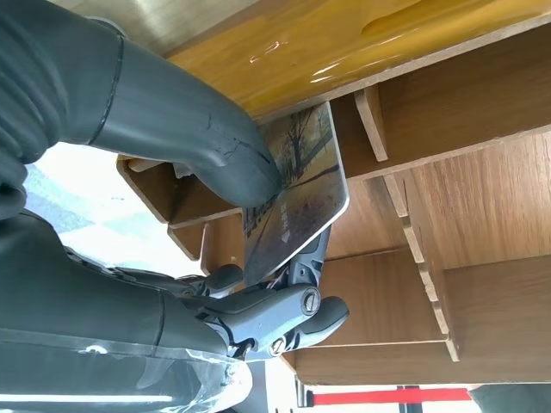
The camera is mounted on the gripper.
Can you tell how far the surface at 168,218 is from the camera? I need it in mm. 194 millimetres
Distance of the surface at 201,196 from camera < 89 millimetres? No
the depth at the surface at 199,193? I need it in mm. 196 millimetres
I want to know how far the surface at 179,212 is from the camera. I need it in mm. 195 millimetres
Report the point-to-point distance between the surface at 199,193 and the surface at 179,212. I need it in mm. 14 millimetres
